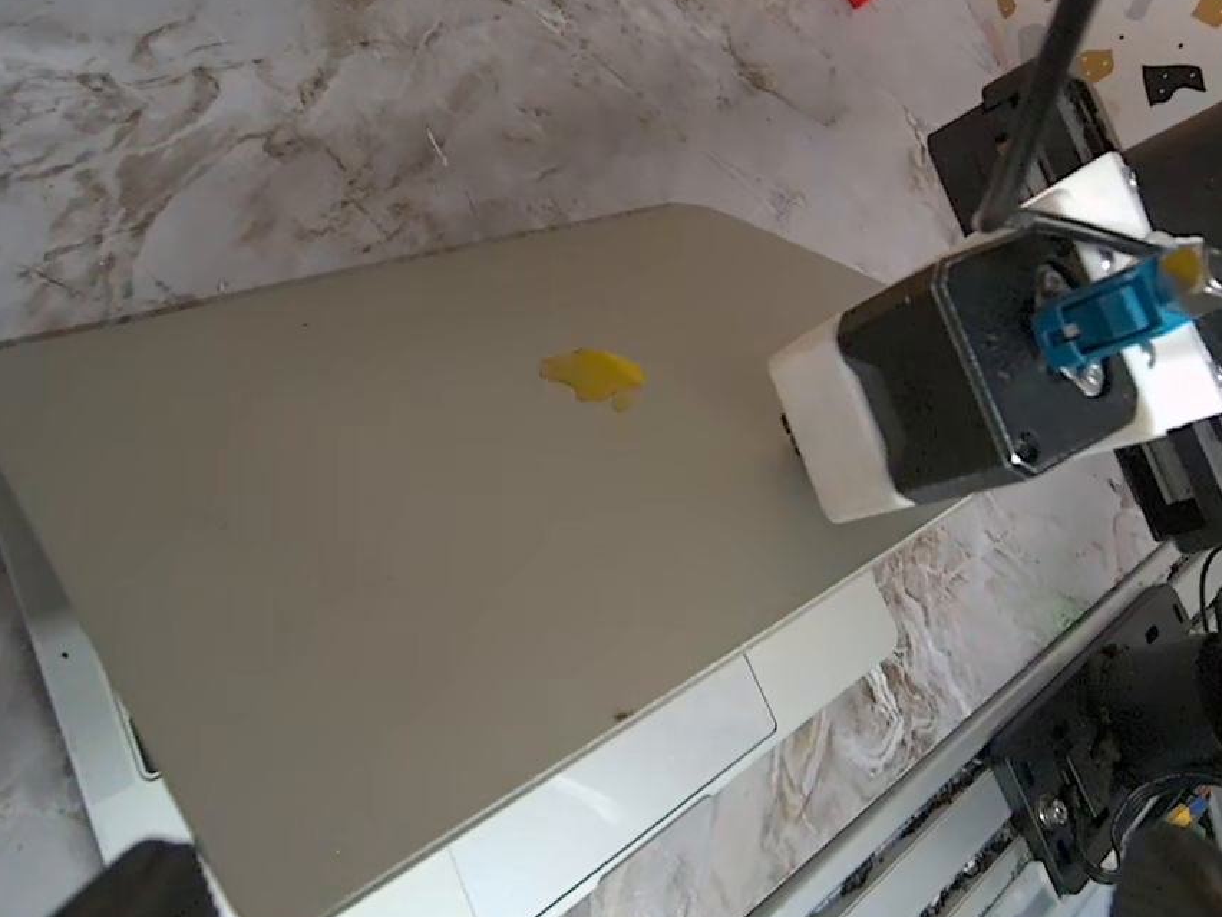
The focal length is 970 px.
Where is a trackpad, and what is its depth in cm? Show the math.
Location: (557, 834)
Edges: (468, 899), (756, 681)
Span in the image = √((756 - 468)² + (899 - 681)²) = 361 px
Physical span ≈ 13.0 cm
Distance from the camera = focal length · physical span / span in the image = 970 · 13.0 / 361 = 34.9 cm
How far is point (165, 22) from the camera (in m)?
0.351
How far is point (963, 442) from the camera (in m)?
0.143
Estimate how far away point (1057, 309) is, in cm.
14.1
